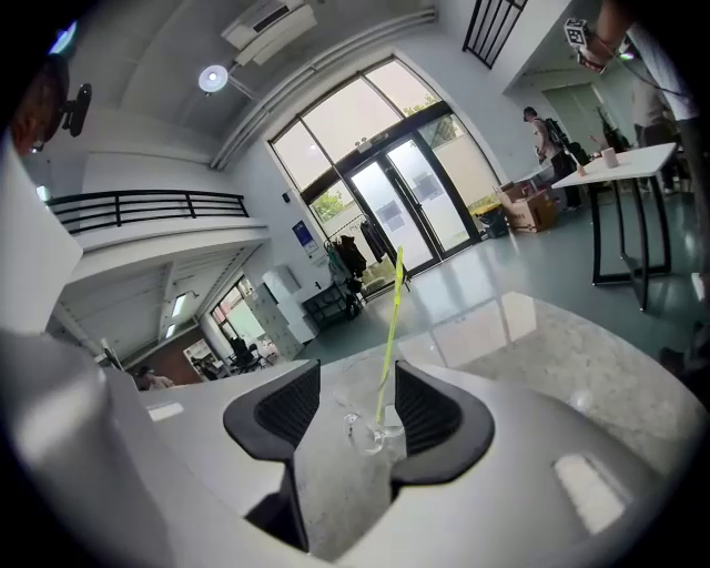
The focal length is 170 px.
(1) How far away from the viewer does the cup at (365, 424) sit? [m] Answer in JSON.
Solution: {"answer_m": 0.25}
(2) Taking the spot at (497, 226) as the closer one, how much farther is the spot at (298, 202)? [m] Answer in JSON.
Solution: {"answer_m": 0.68}
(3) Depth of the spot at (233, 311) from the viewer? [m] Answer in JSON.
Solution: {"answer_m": 4.65}
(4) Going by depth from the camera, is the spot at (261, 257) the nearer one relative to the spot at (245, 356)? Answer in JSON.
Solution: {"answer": true}
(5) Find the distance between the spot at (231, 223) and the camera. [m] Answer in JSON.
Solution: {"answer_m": 2.45}
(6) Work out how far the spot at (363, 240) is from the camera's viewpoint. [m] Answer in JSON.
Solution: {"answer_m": 3.13}
